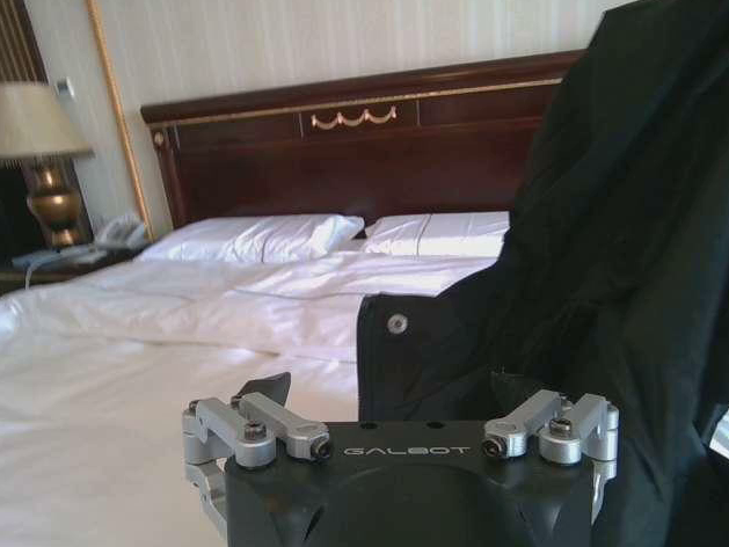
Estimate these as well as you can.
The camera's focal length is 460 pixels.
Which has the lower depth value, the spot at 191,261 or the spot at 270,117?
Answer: spot at 191,261
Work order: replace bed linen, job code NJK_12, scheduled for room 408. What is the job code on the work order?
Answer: The job code is NJK_12.
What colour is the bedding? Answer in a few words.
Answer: White
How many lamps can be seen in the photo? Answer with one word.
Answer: One
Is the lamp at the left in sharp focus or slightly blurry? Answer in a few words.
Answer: Slightly blurry
